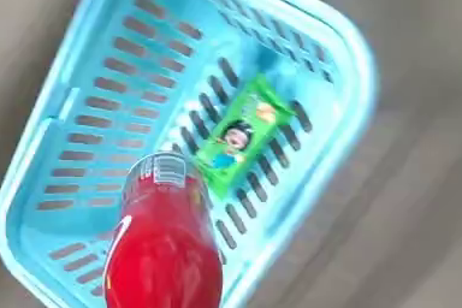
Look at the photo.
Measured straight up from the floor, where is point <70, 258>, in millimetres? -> 133 mm
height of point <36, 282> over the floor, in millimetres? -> 184 mm
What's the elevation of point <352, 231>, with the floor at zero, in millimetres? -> 0 mm
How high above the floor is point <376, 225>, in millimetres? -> 0 mm
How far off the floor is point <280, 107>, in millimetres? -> 31 mm
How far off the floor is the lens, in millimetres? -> 502 mm
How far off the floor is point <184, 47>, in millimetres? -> 50 mm
